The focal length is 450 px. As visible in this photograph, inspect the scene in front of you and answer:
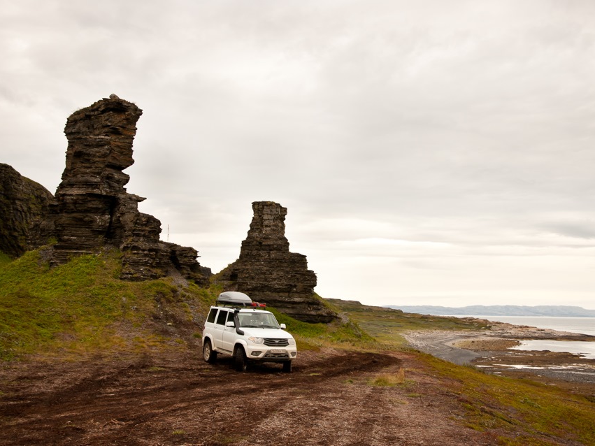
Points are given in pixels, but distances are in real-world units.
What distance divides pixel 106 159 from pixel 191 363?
24596 millimetres

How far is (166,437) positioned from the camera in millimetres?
9768

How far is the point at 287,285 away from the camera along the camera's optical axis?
186ft

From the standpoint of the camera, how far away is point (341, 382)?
64.0ft

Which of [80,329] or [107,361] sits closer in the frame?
[107,361]

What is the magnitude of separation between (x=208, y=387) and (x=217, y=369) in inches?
204

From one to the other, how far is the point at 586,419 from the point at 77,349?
2654 centimetres

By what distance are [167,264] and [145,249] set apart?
3256 millimetres

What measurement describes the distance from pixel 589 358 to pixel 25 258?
7468 centimetres

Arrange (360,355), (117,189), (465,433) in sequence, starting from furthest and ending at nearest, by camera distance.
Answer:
(117,189) → (360,355) → (465,433)

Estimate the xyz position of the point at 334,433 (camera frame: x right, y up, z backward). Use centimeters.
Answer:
(89, -507, -1073)

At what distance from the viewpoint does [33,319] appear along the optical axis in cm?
2667

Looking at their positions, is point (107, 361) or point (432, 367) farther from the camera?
point (432, 367)

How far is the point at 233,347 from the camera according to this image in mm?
20886

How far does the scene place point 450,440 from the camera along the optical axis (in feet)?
35.1

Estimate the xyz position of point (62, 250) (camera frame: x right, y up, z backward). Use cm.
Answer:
(-1986, -234, -3774)

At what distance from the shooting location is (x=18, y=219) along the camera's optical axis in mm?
77884

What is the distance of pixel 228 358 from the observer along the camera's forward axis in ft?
83.0

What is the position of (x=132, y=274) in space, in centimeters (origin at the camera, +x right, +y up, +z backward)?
(-1352, -422, -3655)

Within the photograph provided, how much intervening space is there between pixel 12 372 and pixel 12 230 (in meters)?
68.5

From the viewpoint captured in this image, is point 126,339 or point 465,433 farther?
point 126,339

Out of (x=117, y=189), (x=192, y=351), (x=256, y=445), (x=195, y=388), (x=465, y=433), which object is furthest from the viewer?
(x=117, y=189)

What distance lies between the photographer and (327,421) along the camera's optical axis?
1186cm
